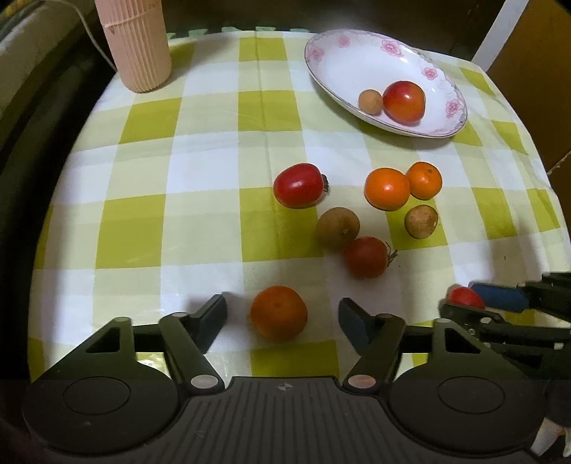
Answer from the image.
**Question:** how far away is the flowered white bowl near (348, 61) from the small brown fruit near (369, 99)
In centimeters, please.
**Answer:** 9.3 centimeters.

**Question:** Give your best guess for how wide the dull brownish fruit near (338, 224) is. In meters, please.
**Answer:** 0.031 meters.

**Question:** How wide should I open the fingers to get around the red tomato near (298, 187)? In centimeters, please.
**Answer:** 3.5 centimeters.

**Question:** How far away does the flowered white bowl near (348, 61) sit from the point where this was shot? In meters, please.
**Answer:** 0.254 meters.

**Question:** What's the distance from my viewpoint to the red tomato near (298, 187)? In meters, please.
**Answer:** 0.176 meters.

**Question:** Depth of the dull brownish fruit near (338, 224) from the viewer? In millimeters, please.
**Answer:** 168 millimeters.

